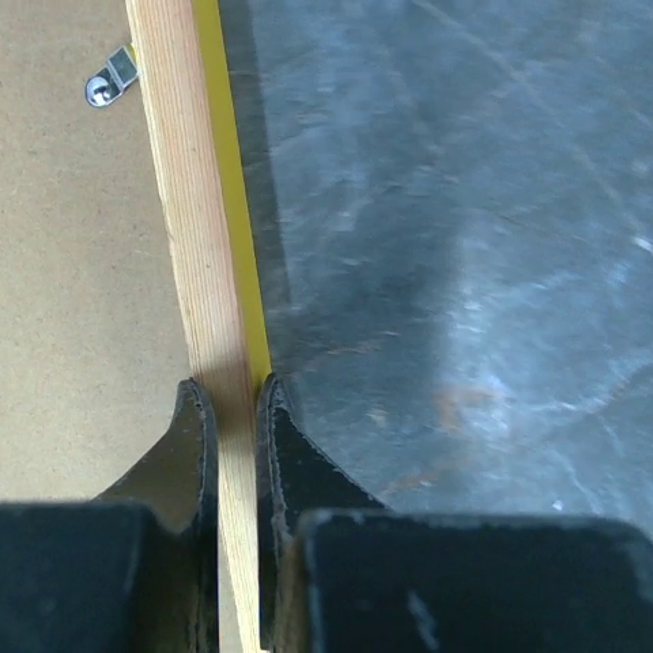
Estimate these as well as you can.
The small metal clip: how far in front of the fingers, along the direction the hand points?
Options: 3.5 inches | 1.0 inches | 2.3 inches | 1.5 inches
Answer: 2.3 inches
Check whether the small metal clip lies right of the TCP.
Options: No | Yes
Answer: No
